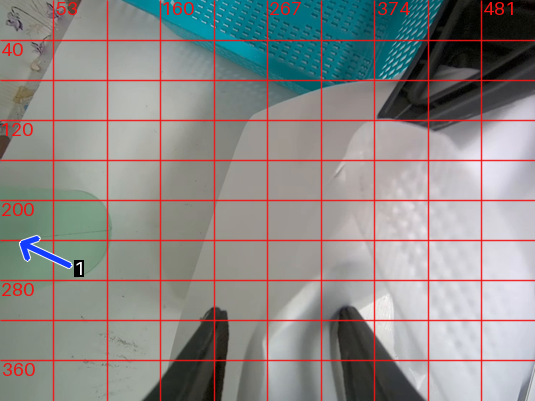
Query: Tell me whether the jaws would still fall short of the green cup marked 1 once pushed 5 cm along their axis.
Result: Yes
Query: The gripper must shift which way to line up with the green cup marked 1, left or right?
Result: Confirmed: left.
